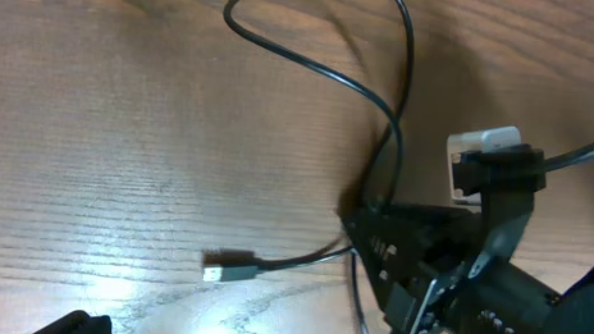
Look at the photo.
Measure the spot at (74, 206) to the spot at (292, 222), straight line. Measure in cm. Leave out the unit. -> 15.1
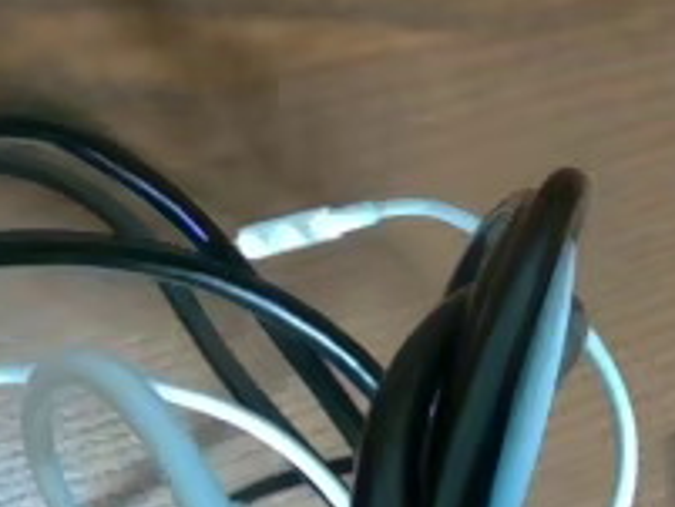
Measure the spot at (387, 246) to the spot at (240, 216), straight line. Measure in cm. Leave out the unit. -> 3.7
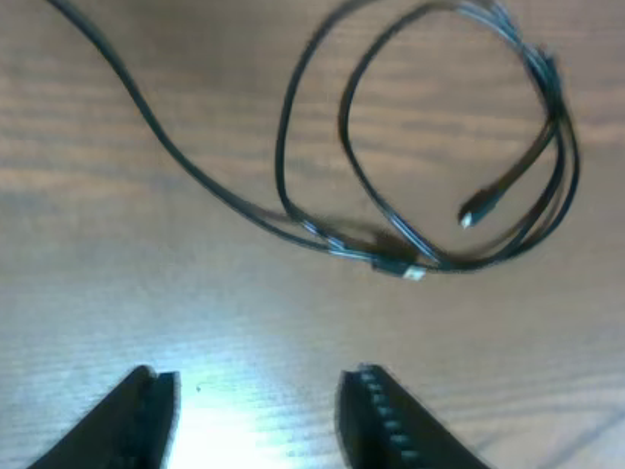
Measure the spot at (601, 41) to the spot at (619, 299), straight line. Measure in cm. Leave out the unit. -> 18.2
